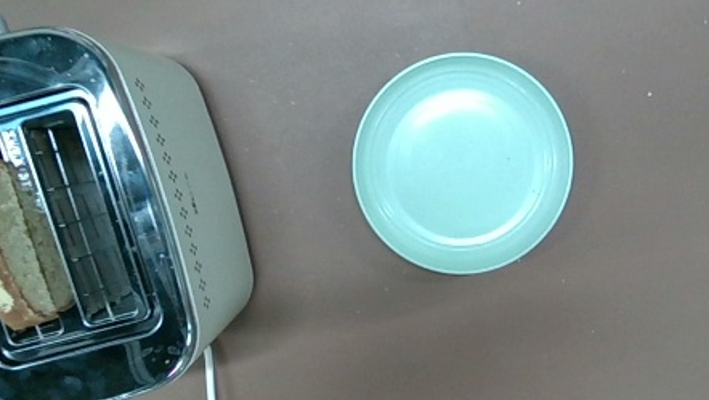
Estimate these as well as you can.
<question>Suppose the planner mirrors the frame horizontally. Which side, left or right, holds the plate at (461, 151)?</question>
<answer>left</answer>
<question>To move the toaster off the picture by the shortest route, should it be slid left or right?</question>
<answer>left</answer>
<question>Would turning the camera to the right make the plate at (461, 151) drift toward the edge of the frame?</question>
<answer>no</answer>
